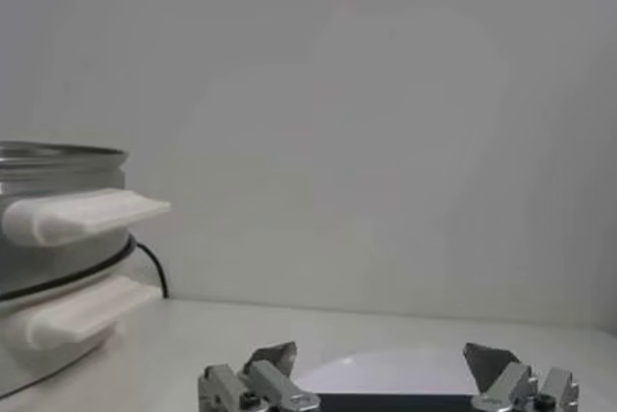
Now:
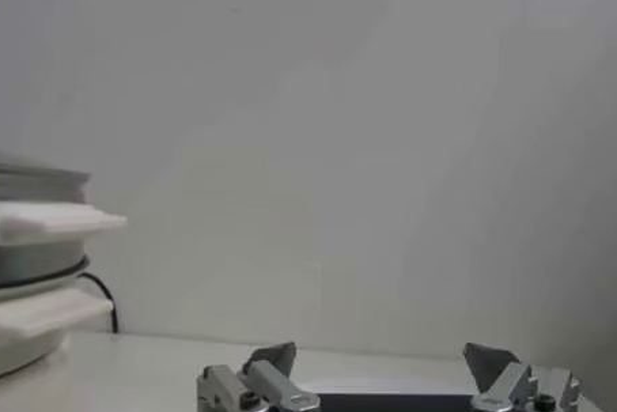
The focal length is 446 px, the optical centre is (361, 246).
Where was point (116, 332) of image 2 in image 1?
[167, 297]
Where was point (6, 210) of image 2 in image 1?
[44, 210]
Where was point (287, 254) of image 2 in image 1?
[332, 219]
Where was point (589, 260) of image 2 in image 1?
out of view
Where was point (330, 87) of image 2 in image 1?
[373, 35]
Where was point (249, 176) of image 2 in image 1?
[290, 137]
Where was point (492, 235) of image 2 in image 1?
[551, 194]
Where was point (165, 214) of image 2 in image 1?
[206, 180]
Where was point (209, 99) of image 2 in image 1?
[245, 56]
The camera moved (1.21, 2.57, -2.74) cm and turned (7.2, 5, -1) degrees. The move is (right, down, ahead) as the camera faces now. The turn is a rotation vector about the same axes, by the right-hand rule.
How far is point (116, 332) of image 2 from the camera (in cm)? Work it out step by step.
In image 1: (167, 297)
Lens distortion: small
Corrected for the turn = (167, 297) rotated by (-7.2, -5, 1) degrees = (112, 355)
Parallax in y = 355 - 332 = 23 px
Pixels from centre = 355 - 246 = 109 px
Depth = (focal length × move down - pixels from centre × move ahead) / parallax = (446 × 2.57 - 109 × (-2.74)) / 23 = (1146.22 - (-298.66)) / 23 = 1444.88 / 23 = 62.8 cm
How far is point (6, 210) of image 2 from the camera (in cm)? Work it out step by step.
In image 1: (44, 210)
Lens distortion: small
Corrected for the turn = (44, 210) rotated by (-7.2, -5, 1) degrees = (-17, 259)
Parallax in y = 259 - 210 = 49 px
Pixels from centre = 259 - 246 = 13 px
Depth = (focal length × move down - pixels from centre × move ahead) / parallax = (446 × 2.57 - 13 × (-2.74)) / 49 = (1146.22 - (-35.62)) / 49 = 1181.84 / 49 = 24.1 cm
